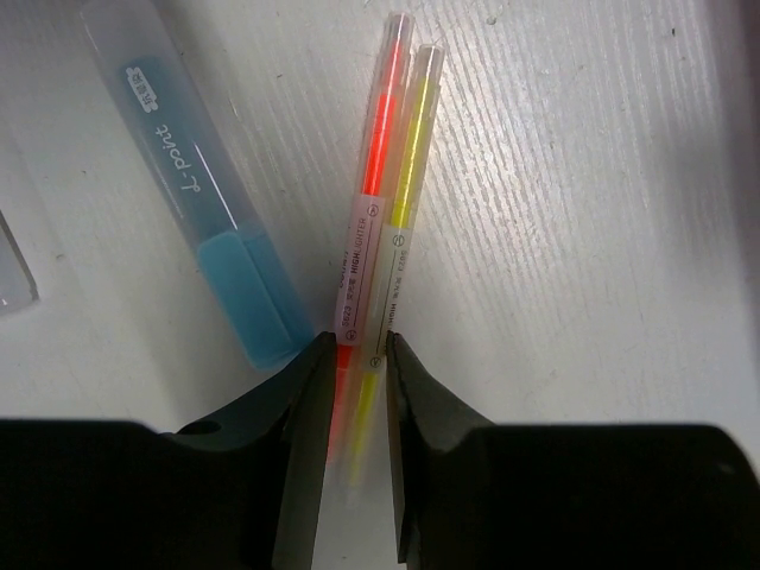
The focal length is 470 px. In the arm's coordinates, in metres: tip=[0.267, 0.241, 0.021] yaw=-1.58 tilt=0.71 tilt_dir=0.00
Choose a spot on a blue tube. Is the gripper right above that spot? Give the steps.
Blue tube: at (201, 202)
Going straight down, the gripper lands at: (361, 339)
Error right in the image ~ -0.046 m
Error up in the image ~ 0.045 m
Image right, in the arm's axes = (cos(yaw), sin(yaw)) = (cos(-1.58), sin(-1.58)) = (-0.009, -1.000)
Image up, in the arm's axes = (-sin(yaw), cos(yaw)) = (1.000, -0.009)
Move = error right * image right + error up * image up = -0.046 * (-0.009, -1.000) + 0.045 * (1.000, -0.009) = (0.045, 0.046) m
Target = tip + move = (0.267, 0.241) + (0.045, 0.046) = (0.312, 0.287) m
Distance to move = sqrt(0.045**2 + 0.046**2) = 0.064 m
Lined up (within 0.02 m)? 0.064 >= 0.02, so no
